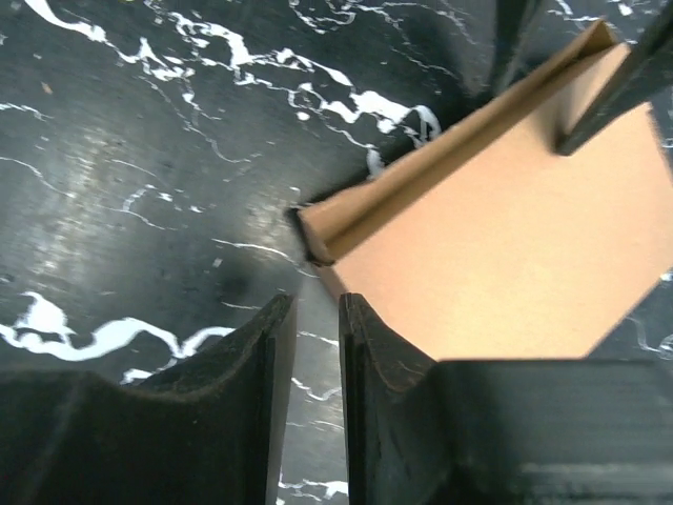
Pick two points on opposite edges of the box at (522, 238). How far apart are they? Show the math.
Physical size: about 14.2 cm
Endpoints: (452, 128), (591, 347)
Apparent size = sqrt((591 - 452)^2 + (347 - 128)^2) = 259 px
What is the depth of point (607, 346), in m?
0.276
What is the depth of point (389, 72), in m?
0.209
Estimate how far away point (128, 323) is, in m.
0.179
